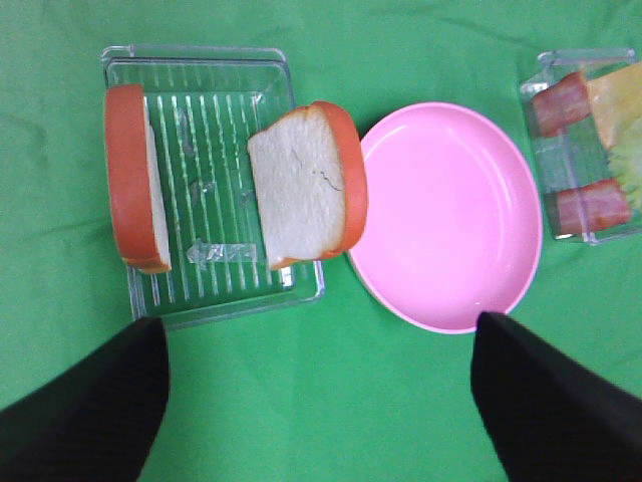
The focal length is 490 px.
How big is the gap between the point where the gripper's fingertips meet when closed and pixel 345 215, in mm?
177

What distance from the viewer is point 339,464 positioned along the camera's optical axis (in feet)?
1.340

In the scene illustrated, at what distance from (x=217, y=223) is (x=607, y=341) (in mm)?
433

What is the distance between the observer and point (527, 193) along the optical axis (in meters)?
0.487

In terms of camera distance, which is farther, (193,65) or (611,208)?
(611,208)

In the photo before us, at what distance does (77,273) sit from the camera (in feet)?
1.162

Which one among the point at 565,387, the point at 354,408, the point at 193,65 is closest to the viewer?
the point at 565,387

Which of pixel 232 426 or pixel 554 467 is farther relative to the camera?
pixel 232 426

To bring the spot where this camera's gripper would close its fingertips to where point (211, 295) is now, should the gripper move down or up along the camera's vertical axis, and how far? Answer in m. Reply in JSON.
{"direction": "down", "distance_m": 0.028}

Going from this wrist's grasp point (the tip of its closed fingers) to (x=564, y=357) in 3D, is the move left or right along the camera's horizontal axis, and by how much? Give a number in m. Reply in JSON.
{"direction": "right", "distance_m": 0.046}

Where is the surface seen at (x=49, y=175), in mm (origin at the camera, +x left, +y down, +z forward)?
(192, -31, 356)

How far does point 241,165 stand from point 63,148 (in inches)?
5.10

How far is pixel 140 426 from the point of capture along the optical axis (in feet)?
0.340

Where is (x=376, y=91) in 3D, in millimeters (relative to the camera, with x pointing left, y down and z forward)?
(-55, -121, 470)

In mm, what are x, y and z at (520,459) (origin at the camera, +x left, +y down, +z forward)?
(-40, 48, 99)

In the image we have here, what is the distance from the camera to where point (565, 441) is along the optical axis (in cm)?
8.2

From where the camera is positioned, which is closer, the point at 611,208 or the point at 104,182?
the point at 104,182

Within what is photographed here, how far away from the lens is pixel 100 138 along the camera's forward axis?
372mm

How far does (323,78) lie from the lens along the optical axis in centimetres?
45.0

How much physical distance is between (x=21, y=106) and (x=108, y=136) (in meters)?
0.159

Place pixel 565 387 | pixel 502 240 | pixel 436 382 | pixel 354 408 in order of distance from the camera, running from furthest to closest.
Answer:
pixel 502 240 → pixel 436 382 → pixel 354 408 → pixel 565 387

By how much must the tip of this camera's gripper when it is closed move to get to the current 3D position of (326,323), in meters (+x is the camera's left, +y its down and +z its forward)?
(-0.006, 0.057, 0.298)

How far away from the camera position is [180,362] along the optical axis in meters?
0.372

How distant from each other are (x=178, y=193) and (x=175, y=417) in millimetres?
167

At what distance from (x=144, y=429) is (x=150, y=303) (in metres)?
0.279

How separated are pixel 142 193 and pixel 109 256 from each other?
0.463ft

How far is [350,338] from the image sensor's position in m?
0.425
